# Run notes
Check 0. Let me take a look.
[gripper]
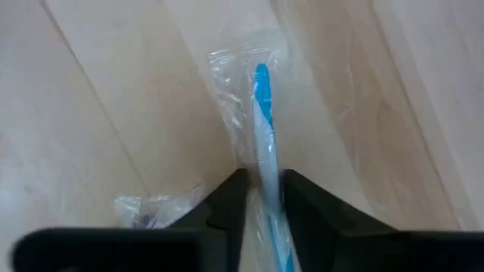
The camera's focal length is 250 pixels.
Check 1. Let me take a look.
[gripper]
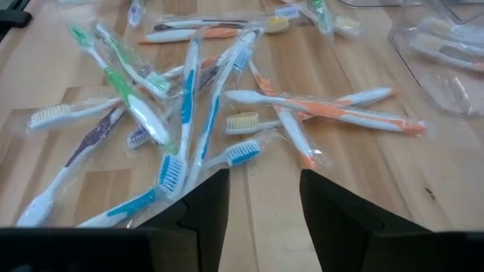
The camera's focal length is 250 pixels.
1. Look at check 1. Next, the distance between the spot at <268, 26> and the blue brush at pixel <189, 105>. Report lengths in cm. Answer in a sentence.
Measured in 3D, the distance from the spot at <268, 26> to the blue brush at pixel <189, 105> is 16 centimetres.
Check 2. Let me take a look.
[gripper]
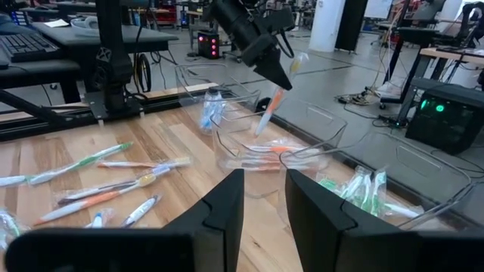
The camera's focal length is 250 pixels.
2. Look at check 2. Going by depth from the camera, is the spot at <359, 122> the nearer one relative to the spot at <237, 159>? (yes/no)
No
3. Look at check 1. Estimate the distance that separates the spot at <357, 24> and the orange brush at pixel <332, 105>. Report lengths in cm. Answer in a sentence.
Between the spot at <357, 24> and the orange brush at pixel <332, 105>, the distance is 14 centimetres.
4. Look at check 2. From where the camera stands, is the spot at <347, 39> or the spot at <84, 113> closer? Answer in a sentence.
Comparing the spot at <347, 39> and the spot at <84, 113>, the smaller distance from the camera belongs to the spot at <84, 113>.
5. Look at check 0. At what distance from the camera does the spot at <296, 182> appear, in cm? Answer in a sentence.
The spot at <296, 182> lies at roughly 9 centimetres from the camera.
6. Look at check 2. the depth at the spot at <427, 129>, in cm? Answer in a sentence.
From the lens, the spot at <427, 129> is about 251 centimetres away.
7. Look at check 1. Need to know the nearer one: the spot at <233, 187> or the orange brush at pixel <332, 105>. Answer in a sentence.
Weighing the spot at <233, 187> against the orange brush at pixel <332, 105> for camera distance, the nearer is the spot at <233, 187>.
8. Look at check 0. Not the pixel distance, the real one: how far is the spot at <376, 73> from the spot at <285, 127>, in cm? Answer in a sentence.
The spot at <376, 73> and the spot at <285, 127> sit about 4 centimetres from each other.
